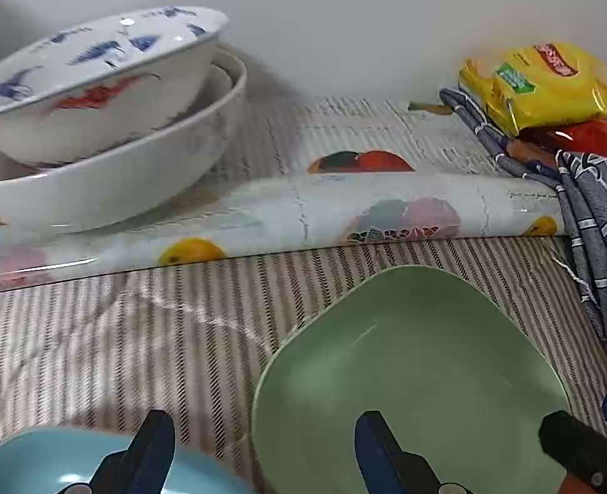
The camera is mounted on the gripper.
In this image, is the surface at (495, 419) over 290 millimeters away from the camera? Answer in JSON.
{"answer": false}
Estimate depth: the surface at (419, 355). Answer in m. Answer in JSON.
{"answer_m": 0.194}
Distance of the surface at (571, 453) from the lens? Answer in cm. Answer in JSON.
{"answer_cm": 10.4}
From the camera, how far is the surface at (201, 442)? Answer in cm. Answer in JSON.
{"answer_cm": 15.2}
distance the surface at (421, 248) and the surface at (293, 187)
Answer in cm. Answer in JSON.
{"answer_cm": 8.9}
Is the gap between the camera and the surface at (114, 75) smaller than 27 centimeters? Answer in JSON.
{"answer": true}
